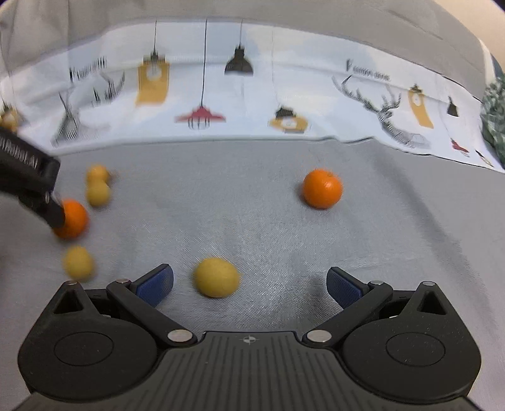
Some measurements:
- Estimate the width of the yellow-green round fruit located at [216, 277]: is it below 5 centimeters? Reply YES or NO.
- YES
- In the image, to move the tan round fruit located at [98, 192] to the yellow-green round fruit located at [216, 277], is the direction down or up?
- Down
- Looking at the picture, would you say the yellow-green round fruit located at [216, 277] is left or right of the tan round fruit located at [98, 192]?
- Right
